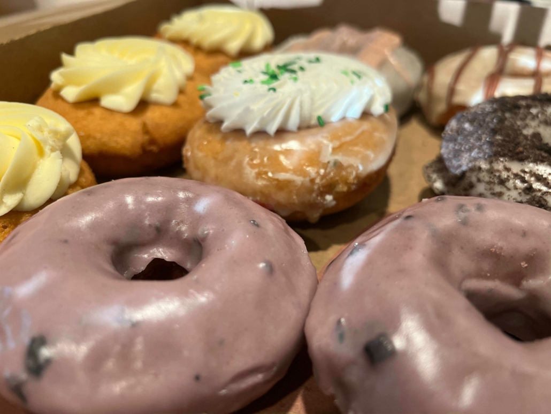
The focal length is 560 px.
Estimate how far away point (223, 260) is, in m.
0.172
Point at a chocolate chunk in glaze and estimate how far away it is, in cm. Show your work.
Location: (37, 356)
Edges: (35, 376), (39, 335)
Size in pixels = √((39 − 35)² + (376 − 335)²) = 41 px
Actual size ≈ 1.1 cm
Distance from the camera = focal length × actual size / size in pixels = 560 × 1.1 / 41 = 15.0 cm
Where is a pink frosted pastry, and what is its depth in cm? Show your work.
Location: (369, 54)
Edges: (291, 37), (420, 77)
Size in pixels = √((420 − 291)² + (77 − 37)²) = 135 px
Actual size ≈ 7.8 cm
Distance from the camera = focal length × actual size / size in pixels = 560 × 7.8 / 135 = 32.4 cm
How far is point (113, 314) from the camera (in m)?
0.159
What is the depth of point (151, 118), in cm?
25.8
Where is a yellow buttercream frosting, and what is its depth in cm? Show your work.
Location: (124, 73)
Edges: (50, 77), (193, 68)
Size in pixels = √((193 − 50)² + (77 − 68)²) = 143 px
Actual size ≈ 6.6 cm
Distance from the camera = focal length × actual size / size in pixels = 560 × 6.6 / 143 = 25.8 cm
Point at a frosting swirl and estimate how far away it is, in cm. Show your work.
Location: (293, 92)
Edges: (204, 99), (388, 86)
Size in pixels = √((388 − 204)² + (99 − 86)²) = 184 px
Actual size ≈ 7.7 cm
Distance from the camera = focal length × actual size / size in pixels = 560 × 7.7 / 184 = 23.4 cm
